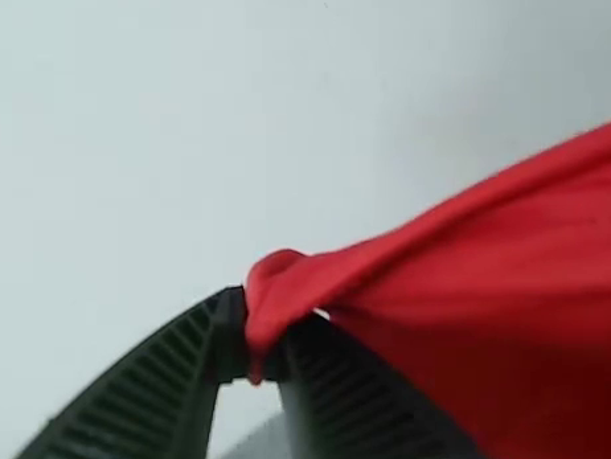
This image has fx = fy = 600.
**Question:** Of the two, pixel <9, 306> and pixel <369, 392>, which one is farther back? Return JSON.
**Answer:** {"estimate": "pixel <9, 306>"}

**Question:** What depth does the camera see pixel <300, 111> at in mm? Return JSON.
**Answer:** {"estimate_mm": 335}

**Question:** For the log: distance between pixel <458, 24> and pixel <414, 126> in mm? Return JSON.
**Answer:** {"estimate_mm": 62}

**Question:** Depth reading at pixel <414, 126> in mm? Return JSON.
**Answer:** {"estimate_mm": 354}

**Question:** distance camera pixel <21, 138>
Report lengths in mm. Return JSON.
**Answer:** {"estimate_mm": 313}

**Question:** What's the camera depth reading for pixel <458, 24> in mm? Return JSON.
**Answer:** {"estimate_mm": 324}

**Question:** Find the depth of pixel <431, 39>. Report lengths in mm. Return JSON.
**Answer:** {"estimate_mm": 326}

